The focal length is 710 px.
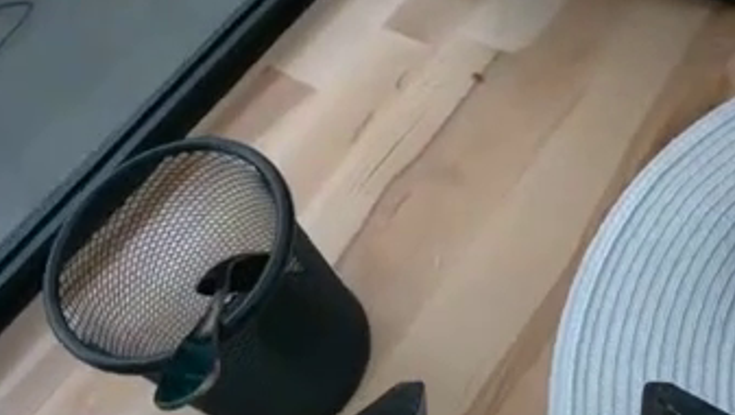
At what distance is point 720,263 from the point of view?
0.28 metres

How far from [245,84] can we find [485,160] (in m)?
0.16

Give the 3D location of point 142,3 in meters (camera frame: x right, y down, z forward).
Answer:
(-0.574, -0.525, 2.017)

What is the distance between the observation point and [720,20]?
35.4 centimetres

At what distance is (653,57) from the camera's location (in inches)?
13.94

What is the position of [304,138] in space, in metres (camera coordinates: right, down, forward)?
(-0.032, -0.036, 0.396)

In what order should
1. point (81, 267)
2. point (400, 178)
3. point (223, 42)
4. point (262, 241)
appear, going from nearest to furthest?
point (81, 267), point (262, 241), point (400, 178), point (223, 42)

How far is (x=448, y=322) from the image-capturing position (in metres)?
0.31

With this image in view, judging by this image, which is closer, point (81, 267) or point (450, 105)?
point (81, 267)

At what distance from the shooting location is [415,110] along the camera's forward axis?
38.3 cm

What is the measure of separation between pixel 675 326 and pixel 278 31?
28.8cm

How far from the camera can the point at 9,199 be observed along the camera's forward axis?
1.76m

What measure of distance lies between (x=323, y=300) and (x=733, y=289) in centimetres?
16.8

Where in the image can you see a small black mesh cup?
(201, 304)

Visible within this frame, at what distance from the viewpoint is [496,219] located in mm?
330

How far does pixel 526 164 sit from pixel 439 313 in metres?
0.09

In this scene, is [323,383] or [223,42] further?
[223,42]

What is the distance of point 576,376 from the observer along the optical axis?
0.901 ft
